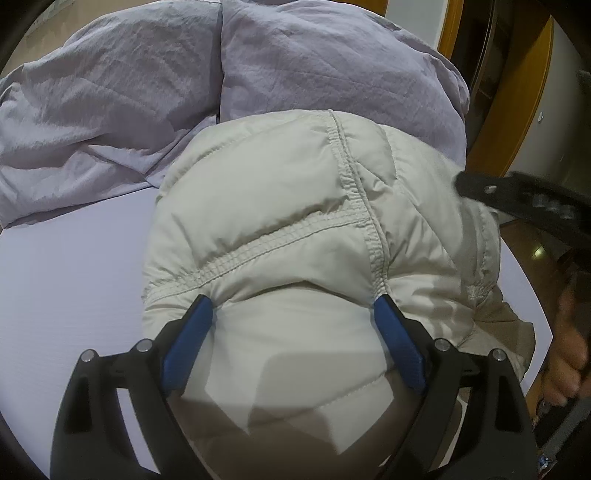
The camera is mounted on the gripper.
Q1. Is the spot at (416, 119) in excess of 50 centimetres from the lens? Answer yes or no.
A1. No

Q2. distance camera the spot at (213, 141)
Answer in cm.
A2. 14.1

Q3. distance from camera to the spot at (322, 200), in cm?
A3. 11.0

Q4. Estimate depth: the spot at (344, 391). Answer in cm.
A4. 8.2

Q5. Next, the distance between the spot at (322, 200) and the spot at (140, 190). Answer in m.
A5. 0.332

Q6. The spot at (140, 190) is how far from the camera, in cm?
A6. 30.2

